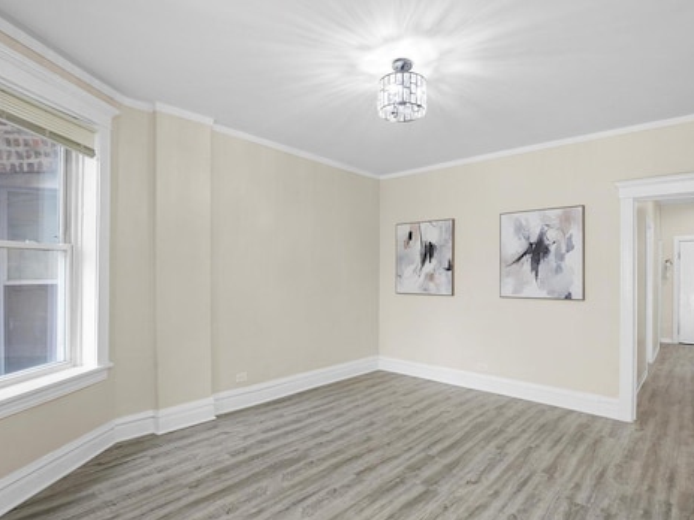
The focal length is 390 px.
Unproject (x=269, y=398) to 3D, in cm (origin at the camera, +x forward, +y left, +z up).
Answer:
(430, 84, -153)

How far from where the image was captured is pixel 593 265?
3934 mm

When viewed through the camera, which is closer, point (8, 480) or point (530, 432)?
point (8, 480)

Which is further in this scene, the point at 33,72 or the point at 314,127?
the point at 314,127

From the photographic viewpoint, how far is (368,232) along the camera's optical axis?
18.7 ft

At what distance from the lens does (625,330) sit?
3.70 meters

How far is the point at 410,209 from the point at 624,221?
252 centimetres

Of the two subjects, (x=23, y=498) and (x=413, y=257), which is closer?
(x=23, y=498)

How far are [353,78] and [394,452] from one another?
288 centimetres

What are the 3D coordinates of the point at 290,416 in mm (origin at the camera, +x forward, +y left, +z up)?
(3824, 543, -1535)

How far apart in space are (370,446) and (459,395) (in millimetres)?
1717

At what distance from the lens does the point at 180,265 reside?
3575 mm

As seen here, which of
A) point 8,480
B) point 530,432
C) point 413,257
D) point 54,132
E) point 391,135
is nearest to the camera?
point 8,480

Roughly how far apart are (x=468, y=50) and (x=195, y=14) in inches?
64.5

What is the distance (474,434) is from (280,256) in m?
2.70

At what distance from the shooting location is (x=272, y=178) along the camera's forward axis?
4463mm

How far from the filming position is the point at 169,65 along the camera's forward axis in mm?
2806

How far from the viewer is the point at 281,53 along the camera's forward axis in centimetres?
260

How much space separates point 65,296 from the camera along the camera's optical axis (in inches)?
118

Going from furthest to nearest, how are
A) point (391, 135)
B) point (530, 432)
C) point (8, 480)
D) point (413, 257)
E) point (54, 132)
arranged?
1. point (413, 257)
2. point (391, 135)
3. point (530, 432)
4. point (54, 132)
5. point (8, 480)

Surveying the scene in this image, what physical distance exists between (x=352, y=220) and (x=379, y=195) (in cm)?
74

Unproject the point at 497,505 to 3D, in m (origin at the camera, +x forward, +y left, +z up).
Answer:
(2.33, -0.92, -1.50)

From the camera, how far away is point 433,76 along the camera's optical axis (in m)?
2.90
